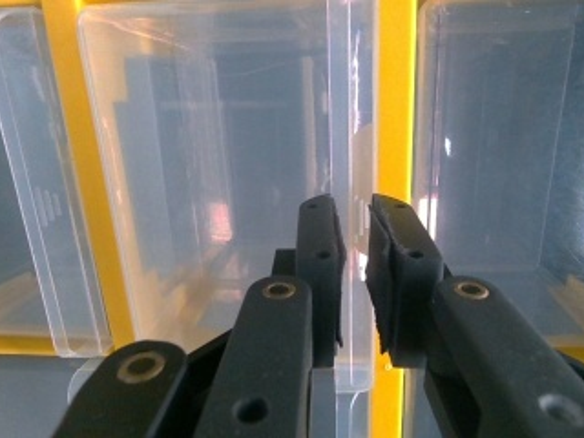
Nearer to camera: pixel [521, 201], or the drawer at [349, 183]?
It looks like the drawer at [349, 183] is nearer.
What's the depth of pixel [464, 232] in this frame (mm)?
The depth is 198 mm.
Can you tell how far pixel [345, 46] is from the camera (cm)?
9.5 cm.
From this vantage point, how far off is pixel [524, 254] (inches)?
Somewhere near 7.7 in.
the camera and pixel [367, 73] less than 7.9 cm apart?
No
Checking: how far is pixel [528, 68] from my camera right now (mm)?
I'd say 173 mm.
